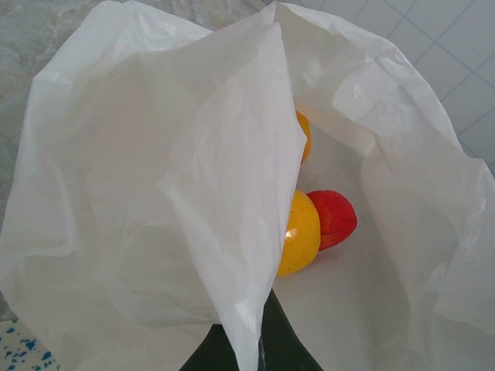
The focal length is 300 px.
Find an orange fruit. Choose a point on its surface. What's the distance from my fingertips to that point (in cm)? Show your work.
Where the fingertips would meet: pixel (250, 291), depth: about 9.6 cm
Orange fruit: pixel (302, 243), depth: about 24.2 cm
Forward = object depth - fingertip depth = 24.2 - 9.6 = 14.6 cm
Right of the fingertips: about 4.3 cm
Down from the fingertips: about 1.3 cm
Distance = sqrt(forward^2 + right^2 + down^2) = sqrt(14.6^2 + 4.3^2 + 1.3^2) = 15.3 cm
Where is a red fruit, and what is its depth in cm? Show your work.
Location: (336, 212)
Edge pixels: (328, 190), (339, 242)
Size in the image = sqrt((339 - 328)^2 + (242 - 190)^2) = 53 px
Actual size: about 5.1 cm
Distance = focal length * actual size / size in the image = 300 * 5.1 / 53 = 28.9 cm
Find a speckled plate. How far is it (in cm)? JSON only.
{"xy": [23, 353], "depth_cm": 18.7}
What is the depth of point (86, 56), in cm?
27.2
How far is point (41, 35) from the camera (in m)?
0.35
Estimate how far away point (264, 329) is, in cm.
6.2
